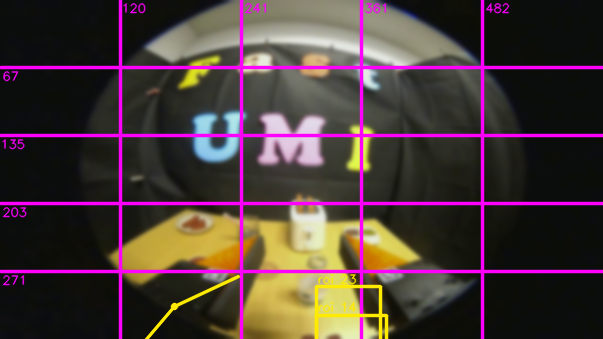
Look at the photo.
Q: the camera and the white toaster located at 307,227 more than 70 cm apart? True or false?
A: false
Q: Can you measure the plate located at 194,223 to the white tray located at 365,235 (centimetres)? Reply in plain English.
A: Roughly 77.0 cm in a straight line.
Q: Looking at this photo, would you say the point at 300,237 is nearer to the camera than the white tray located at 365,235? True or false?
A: true
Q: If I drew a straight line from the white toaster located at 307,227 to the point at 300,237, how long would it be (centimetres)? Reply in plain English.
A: Best guess: 5.2 cm.
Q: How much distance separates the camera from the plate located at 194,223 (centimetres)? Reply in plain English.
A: 55.0 cm.
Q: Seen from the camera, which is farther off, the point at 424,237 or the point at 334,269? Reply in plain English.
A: Probably the point at 424,237.
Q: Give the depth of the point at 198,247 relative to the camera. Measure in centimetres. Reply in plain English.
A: Approximately 41.9 cm.
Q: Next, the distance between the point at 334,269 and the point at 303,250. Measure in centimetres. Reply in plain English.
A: Straight line: 13.7 cm.
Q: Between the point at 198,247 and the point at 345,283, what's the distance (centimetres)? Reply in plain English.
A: They're about 53.1 cm apart.
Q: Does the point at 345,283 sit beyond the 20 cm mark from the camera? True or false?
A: true
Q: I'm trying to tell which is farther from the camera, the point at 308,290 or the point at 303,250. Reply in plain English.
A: The point at 303,250 is more distant.
